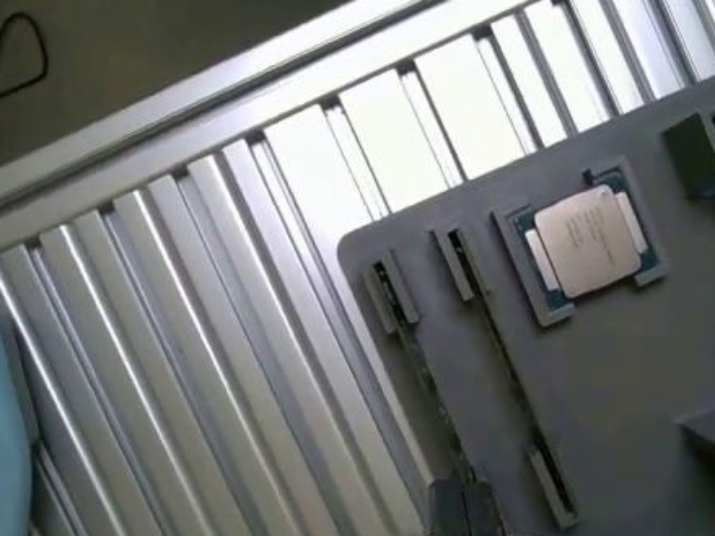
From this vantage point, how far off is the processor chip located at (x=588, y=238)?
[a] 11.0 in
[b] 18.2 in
a
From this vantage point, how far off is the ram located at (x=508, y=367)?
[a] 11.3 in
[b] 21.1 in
a
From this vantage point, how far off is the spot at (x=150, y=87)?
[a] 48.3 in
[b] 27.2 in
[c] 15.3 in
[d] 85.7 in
a
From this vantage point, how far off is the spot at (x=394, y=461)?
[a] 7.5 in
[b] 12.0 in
b
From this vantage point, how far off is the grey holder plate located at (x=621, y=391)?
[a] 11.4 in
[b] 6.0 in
a
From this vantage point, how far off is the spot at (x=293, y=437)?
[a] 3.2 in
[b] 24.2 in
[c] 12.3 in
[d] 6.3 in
c
